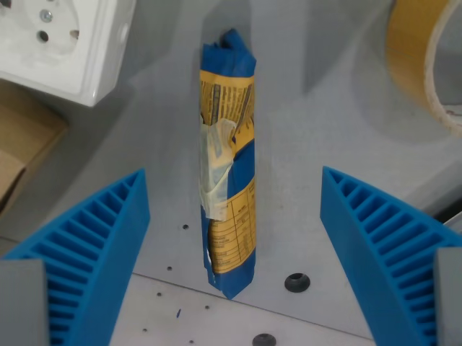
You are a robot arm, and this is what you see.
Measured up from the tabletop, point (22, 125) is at 0.036 metres.
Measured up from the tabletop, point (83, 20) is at 0.046 metres.
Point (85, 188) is 0.000 metres above the tabletop.
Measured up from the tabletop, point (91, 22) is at 0.046 metres.
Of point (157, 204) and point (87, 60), point (87, 60) is higher.
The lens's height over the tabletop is 0.239 metres.
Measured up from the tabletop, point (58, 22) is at 0.035 metres.
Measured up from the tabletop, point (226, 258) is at 0.036 metres.
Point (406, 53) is 0.027 metres above the tabletop.
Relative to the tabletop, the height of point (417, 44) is 0.038 metres.
